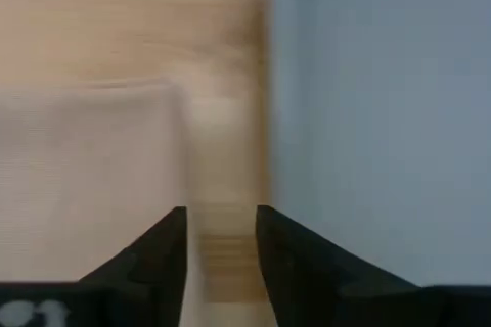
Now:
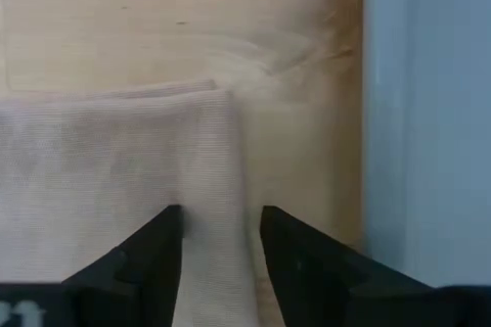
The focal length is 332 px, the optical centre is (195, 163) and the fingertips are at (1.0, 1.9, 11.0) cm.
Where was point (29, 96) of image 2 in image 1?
[15, 87]
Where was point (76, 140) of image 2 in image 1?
[55, 122]
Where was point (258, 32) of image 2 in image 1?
[195, 41]
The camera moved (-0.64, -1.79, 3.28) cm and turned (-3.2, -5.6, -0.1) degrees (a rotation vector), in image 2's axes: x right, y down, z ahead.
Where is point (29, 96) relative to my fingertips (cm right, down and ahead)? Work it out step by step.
In image 1: (15, 87)
Lens distortion: small
Corrected for the turn = (15, 87) rotated by (3.2, 5.6, 0.1) degrees = (53, 71)
Disparity in y = 71 − 96 = -25 px
Pixels from centre = 71 − 163 = -92 px
Depth = (focal length × move down − pixels from centre × move ahead) / disparity = (332 × (-1.79) − (-92) × 3.28) / (-25) = (-594.28 − (-301.76)) / (-25) = -292.52 / (-25) = 11.7 cm
Right of the camera = (x − centre x) × depth / focal length = (29 − 195) × 11.7 / 332 = -5.8 cm
Down from the camera = (y − centre y) × depth / focal length = (96 − 163) × 11.7 / 332 = -2.4 cm
From the fingertips = (right, down, depth) − fingertips = (-5.8, -2.4, 11.7) − (1.0, 1.9, 11.0) = (-6.8, -4.3, 0.7) cm
Between the fingers? no
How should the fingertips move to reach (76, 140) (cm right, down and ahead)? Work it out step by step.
In image 1: (55, 122)
Lens distortion: small
Corrected for the turn = (55, 122) rotated by (3.2, 5.6, 0.1) degrees = (91, 105)
Disparity in y = 105 − 140 = -35 px
Pixels from centre = 105 − 163 = -58 px
Depth = (focal length × move down − pixels from centre × move ahead) / disparity = (332 × (-1.79) − (-58) × 3.28) / (-35) = (-594.28 − (-190.24)) / (-35) = -404.04 / (-35) = 11.5 cm
Right of the camera = (x − centre x) × depth / focal length = (76 − 195) × 11.5 / 332 = -4.1 cm
Down from the camera = (y − centre y) × depth / focal length = (140 − 163) × 11.5 / 332 = -0.8 cm
From the fingertips = (right, down, depth) − fingertips = (-4.1, -0.8, 11.5) − (1.0, 1.9, 11.0) = (-5.1, -2.7, 0.5) cm
Between the fingers? no
